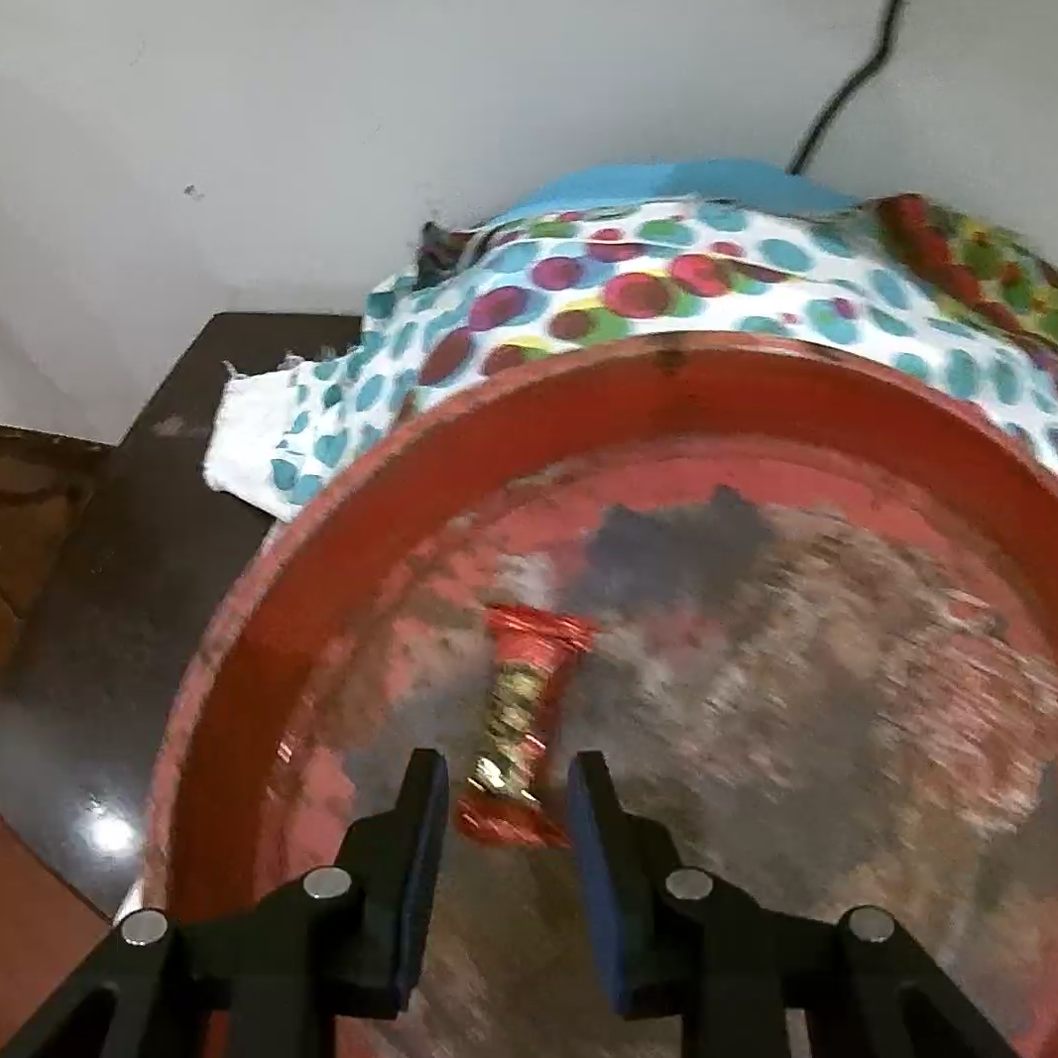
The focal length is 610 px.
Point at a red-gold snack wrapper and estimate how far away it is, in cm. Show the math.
Pixel: (538, 646)
Edges: (508, 843), (540, 610)
Apparent size = √((540 - 508)² + (843 - 610)²) = 235 px
Actual size ≈ 6.2 cm
Depth = focal length × actual size / apparent size = 610 × 6.2 / 235 = 16.1 cm
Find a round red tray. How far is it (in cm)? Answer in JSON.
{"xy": [874, 673], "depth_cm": 15.9}
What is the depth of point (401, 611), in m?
0.184
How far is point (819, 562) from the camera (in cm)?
17.6
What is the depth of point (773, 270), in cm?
20.1
